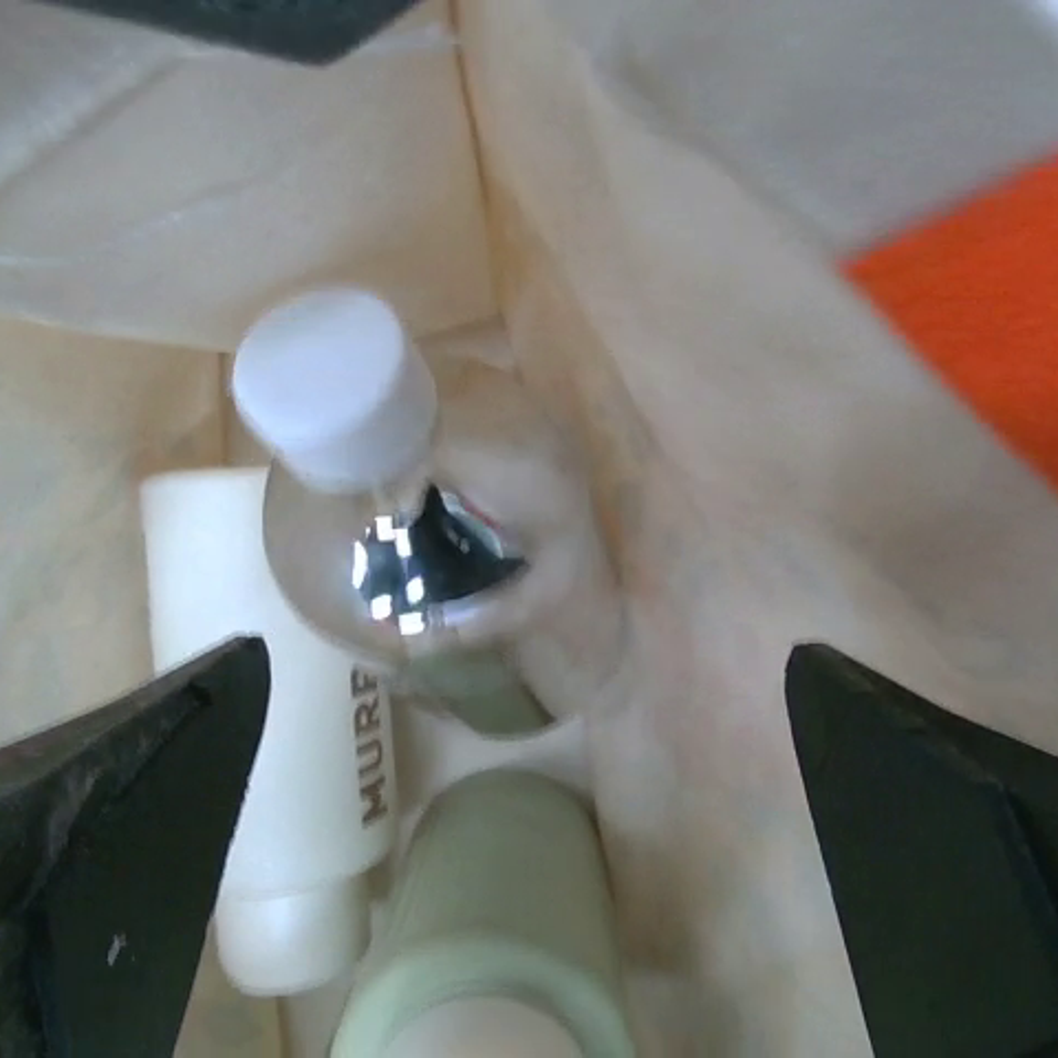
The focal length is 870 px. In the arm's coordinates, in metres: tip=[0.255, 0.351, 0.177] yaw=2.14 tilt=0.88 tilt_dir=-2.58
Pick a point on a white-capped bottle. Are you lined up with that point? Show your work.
White-capped bottle: at (316, 827)
Going straight down, the gripper lands at: (531, 597)
Error right in the image ≈ -0.062 m
Error up in the image ≈ -0.064 m
Image right, in the arm's axes = (cos(yaw), sin(yaw)) = (cos(2.14), sin(2.14)) = (-0.539, 0.842)
Image up, in the arm's axes = (-sin(yaw), cos(yaw)) = (-0.842, -0.539)
Move = error right × image right + error up × image up = -0.062 × (-0.539, 0.842) + (-0.064) × (-0.842, -0.539) = (0.087, -0.018) m
Goal = tip + move = (0.255, 0.351) + (0.087, -0.018) = (0.342, 0.333) m
Length of the move = √(0.087² + (-0.018)²) = 0.089 m
Lined up (within 0.02 m)? 0.089 ≥ 0.02, so no
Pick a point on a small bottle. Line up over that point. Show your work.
Small bottle: at (433, 538)
Going straight down, the gripper lands at: (531, 597)
Error right in the image ≈ -0.020 m
Error up in the image ≈ 0.020 m
Image right, in the arm's axes = (cos(yaw), sin(yaw)) = (cos(2.14), sin(2.14)) = (-0.539, 0.842)
Image up, in the arm's axes = (-sin(yaw), cos(yaw)) = (-0.842, -0.539)
Move = error right × image right + error up × image up = -0.020 × (-0.539, 0.842) + 0.020 × (-0.842, -0.539) = (-0.006, -0.028) m
Goal = tip + move = (0.255, 0.351) + (-0.006, -0.028) = (0.249, 0.323) m
Length of the move = √((-0.006)² + (-0.028)²) = 0.029 m
Lined up already (within 0.02 m)? 0.029 ≥ 0.02, so no
